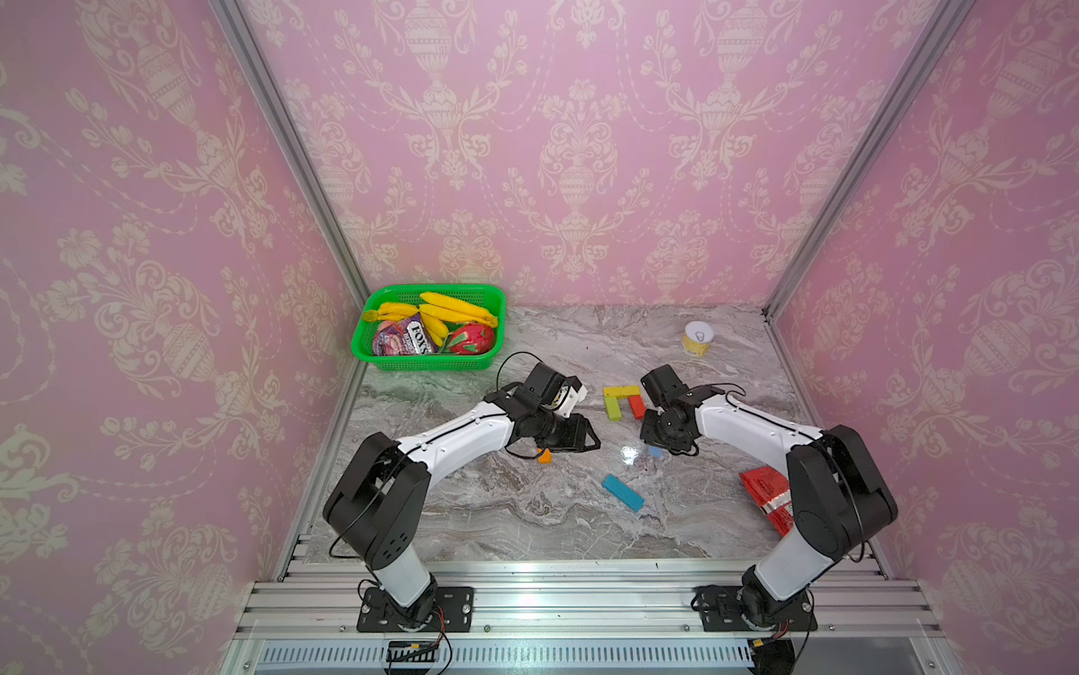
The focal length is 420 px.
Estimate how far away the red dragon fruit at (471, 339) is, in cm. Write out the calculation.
Edges: (446, 339), (496, 339)
Physical size ≈ 12.6 cm
Size in pixels = 496 − 446 = 50 px
Depth = focal length × physical size ÷ size in pixels = 420 × 12.6 ÷ 50 = 105.8 cm
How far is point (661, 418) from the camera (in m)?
0.79
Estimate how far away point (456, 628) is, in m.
0.74
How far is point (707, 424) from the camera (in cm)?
64.8
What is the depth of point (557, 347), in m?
1.15
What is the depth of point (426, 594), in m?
0.66
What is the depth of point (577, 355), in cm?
113.5
